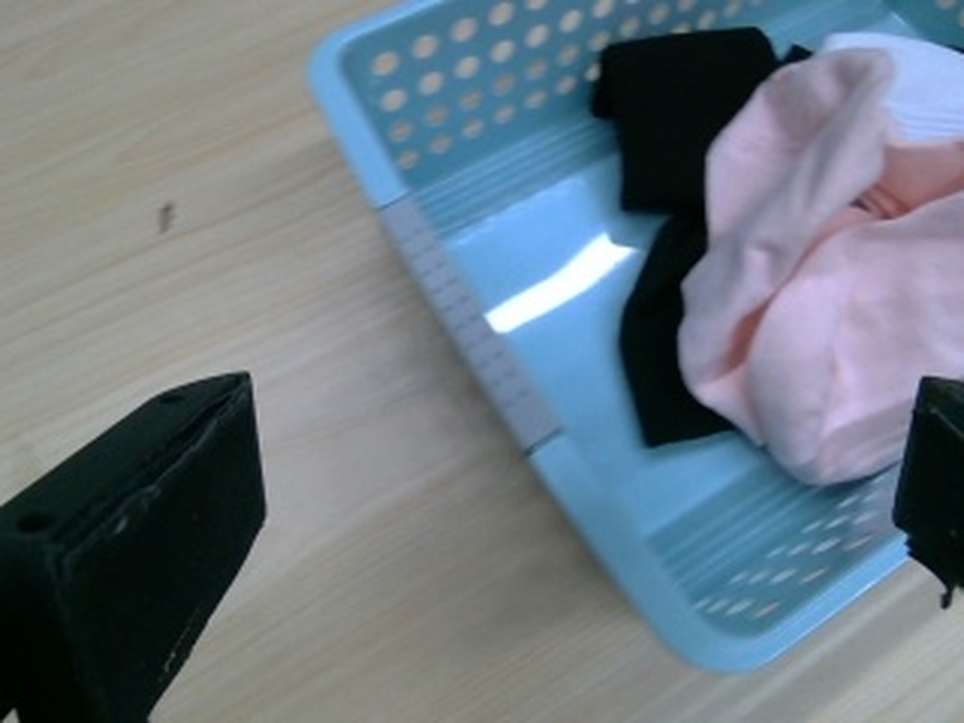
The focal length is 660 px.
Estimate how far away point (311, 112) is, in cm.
29.5
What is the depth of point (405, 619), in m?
0.220
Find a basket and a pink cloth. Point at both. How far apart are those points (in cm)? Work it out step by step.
Basket: at (742, 552), depth: about 22.4 cm
Pink cloth: at (854, 284), depth: about 21.7 cm
Offset across the image: about 9.8 cm
Depth offset = 22.4 - 21.7 = 0.7 cm
Distance = sqrt(offset across the image^2 + depth offset^2) = sqrt(9.8^2 + 0.7^2) = 9.8 cm
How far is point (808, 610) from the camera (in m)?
0.143
